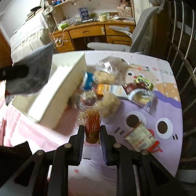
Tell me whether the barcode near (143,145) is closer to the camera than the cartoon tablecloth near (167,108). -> Yes.
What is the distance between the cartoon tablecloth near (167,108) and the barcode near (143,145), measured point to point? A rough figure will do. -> Approximately 154 mm.
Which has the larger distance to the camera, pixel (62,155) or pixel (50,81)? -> Pixel (50,81).
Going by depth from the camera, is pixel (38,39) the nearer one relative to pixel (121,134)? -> No.
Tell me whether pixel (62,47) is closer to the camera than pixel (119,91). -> No.
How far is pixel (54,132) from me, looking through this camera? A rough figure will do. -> Approximately 260 mm.
